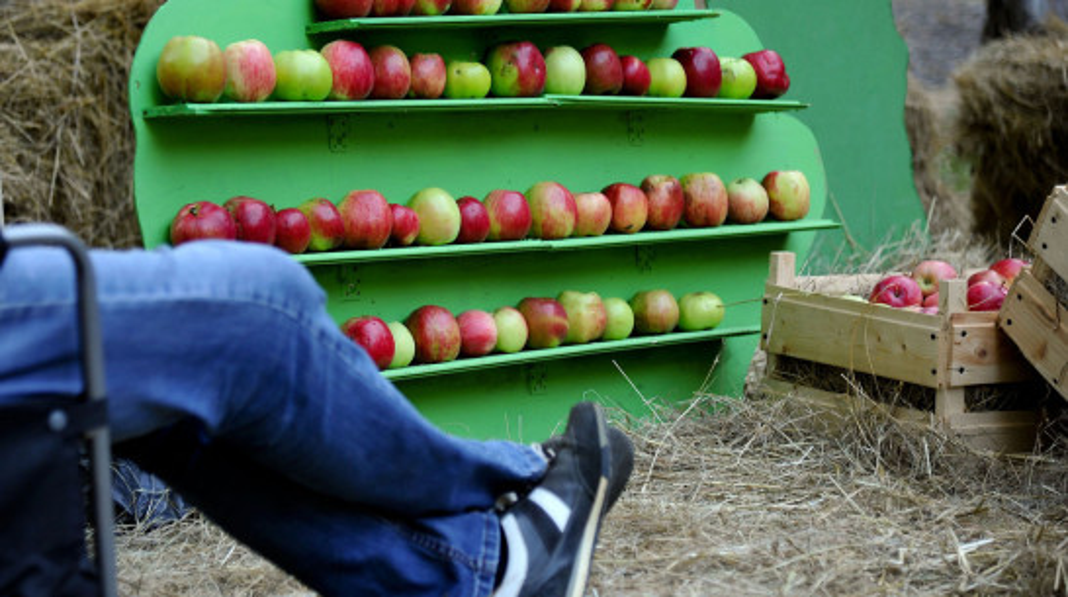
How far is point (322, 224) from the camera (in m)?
3.221
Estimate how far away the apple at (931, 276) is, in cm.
371.9
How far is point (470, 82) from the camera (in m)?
3.426
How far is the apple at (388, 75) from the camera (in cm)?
328.1
